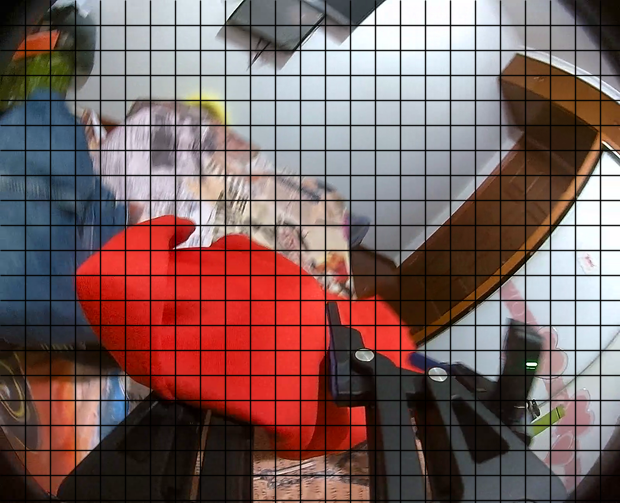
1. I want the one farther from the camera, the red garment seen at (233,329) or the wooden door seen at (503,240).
wooden door
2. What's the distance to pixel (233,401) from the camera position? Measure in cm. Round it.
5
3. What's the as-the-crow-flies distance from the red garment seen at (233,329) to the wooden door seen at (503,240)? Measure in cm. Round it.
208
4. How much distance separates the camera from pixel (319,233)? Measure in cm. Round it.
70
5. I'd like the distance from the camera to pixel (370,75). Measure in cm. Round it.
106
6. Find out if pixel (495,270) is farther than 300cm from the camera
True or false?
false
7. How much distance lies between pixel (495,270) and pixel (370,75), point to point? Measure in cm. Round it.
164
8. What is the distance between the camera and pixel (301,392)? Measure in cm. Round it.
7
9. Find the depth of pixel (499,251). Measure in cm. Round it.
145
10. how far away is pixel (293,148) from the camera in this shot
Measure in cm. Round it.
134
